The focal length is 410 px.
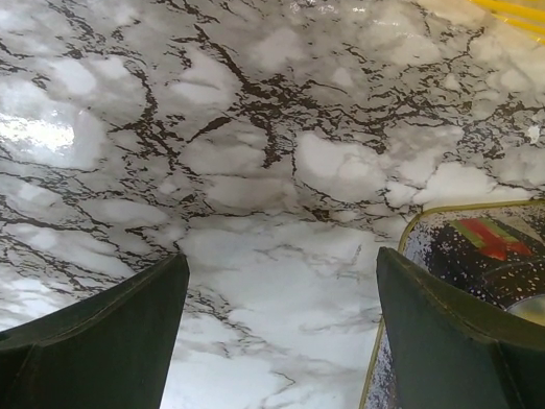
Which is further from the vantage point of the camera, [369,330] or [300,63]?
[369,330]

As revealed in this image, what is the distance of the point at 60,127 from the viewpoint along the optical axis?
0.400ft

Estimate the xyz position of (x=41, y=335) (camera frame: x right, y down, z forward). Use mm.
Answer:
(-42, 24, 76)

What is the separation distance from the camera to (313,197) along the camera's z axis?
153mm

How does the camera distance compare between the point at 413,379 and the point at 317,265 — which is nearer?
the point at 413,379

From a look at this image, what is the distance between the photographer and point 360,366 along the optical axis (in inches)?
8.31

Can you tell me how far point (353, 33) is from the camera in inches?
4.96

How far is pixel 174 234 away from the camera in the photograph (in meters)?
0.148

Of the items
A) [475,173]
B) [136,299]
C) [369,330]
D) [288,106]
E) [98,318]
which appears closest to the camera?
[98,318]

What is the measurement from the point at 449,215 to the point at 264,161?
0.257ft

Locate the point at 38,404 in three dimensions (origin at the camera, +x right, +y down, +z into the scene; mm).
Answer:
(-39, 33, 69)

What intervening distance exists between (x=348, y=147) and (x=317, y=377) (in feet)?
0.411

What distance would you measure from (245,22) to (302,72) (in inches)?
0.90

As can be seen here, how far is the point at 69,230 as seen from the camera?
13.8 centimetres

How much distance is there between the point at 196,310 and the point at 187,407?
62 mm

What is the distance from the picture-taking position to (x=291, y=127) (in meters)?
0.137

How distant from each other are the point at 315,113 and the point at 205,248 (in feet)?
0.209

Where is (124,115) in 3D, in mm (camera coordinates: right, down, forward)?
(-44, -27, 124)

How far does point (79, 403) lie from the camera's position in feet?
0.268

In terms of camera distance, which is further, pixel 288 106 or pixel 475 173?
pixel 475 173

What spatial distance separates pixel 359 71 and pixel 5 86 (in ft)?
0.338

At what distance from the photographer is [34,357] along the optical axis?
6.8 cm

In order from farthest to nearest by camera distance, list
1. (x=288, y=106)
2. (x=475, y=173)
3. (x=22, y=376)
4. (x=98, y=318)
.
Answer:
(x=475, y=173)
(x=288, y=106)
(x=98, y=318)
(x=22, y=376)
